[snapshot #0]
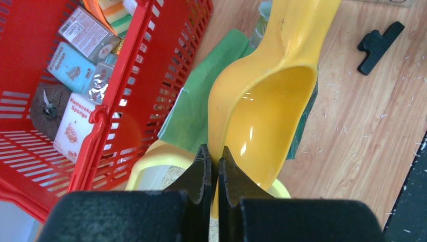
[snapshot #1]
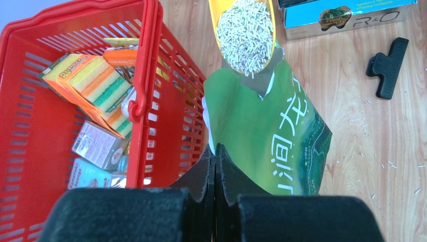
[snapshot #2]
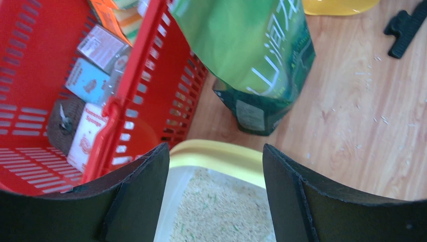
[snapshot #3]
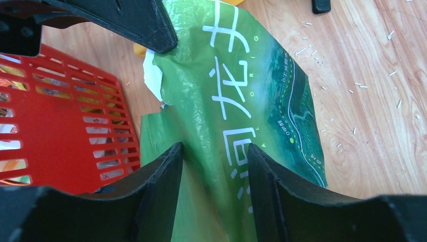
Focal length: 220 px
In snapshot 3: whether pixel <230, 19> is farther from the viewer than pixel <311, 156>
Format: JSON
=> {"estimate": false}
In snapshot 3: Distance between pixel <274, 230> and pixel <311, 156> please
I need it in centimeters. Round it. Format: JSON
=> {"estimate_cm": 13}
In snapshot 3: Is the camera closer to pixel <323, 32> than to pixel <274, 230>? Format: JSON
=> {"estimate": false}
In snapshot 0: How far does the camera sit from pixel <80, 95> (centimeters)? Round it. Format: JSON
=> {"estimate_cm": 38}
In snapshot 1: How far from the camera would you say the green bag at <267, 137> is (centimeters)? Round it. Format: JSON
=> {"estimate_cm": 21}
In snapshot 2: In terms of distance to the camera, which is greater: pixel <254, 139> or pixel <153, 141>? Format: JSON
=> {"estimate": "pixel <254, 139>"}
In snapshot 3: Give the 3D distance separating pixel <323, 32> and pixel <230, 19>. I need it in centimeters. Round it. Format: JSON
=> {"estimate_cm": 19}
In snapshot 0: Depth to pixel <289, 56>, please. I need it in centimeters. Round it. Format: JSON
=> {"estimate_cm": 9}
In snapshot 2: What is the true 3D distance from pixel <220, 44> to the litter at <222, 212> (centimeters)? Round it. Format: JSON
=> {"estimate_cm": 32}
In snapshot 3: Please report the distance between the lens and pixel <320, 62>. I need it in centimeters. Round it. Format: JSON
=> {"estimate_cm": 29}
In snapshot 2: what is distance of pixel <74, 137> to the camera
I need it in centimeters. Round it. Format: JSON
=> {"estimate_cm": 37}
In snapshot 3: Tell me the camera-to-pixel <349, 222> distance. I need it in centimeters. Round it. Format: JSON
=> {"estimate_cm": 4}
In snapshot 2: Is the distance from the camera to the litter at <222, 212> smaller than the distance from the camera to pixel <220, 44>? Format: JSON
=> {"estimate": false}
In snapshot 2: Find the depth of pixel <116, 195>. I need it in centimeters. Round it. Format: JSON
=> {"estimate_cm": 7}
